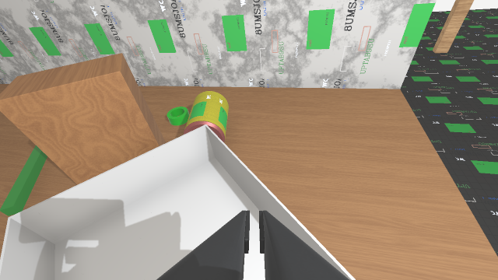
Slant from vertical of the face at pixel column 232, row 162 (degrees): 0
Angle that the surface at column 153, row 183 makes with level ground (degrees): 90
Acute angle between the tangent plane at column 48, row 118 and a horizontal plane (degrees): 90
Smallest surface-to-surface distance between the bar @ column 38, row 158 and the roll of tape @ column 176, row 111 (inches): 10.0
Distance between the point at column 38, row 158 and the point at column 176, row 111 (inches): 10.9
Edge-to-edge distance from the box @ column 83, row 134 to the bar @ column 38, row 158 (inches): 4.3
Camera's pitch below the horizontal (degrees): 42
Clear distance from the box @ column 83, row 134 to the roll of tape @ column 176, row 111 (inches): 2.6
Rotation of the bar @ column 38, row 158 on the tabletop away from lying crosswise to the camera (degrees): 69
